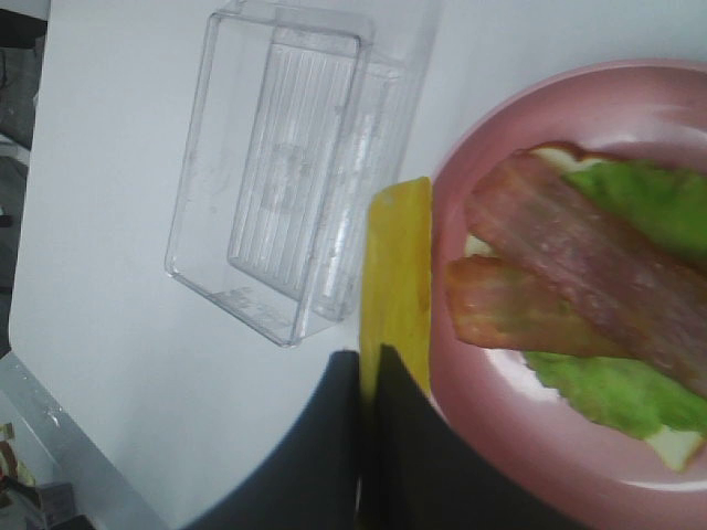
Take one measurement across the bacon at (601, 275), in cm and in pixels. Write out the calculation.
Physical size ~ 4.1 cm
Edge pixels: (576, 310), (634, 231)
Size in pixels = sqrt((634 - 576)**2 + (310 - 231)**2) = 98 px
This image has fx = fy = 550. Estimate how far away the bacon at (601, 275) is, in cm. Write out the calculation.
Distance = focal length * physical size / size in pixels = 550 * 4.1 / 98 = 23.0 cm
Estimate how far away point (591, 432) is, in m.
0.264
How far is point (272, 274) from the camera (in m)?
0.400
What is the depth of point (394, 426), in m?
0.085
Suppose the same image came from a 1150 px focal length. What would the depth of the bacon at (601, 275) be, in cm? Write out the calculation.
Distance = focal length * physical size / size in pixels = 1150 * 4.1 / 98 = 48.1 cm
